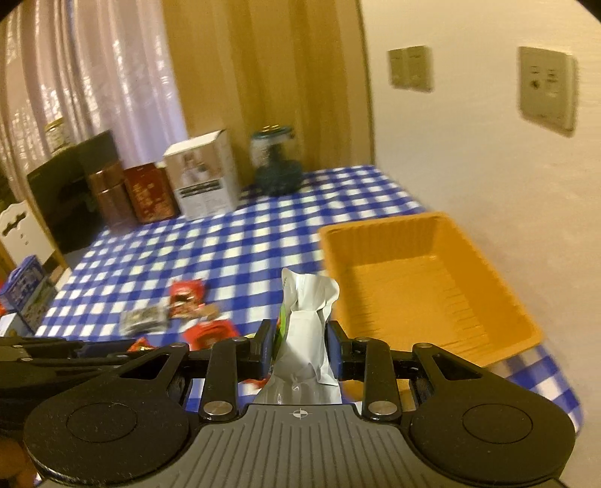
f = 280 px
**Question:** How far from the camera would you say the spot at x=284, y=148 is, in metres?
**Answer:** The estimated depth of the spot at x=284, y=148 from the camera is 0.632m.

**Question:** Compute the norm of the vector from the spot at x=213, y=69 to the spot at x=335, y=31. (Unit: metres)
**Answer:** The distance from the spot at x=213, y=69 to the spot at x=335, y=31 is 0.332m.

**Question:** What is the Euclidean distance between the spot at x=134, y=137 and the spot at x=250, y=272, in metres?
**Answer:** The straight-line distance between the spot at x=134, y=137 and the spot at x=250, y=272 is 1.465m.

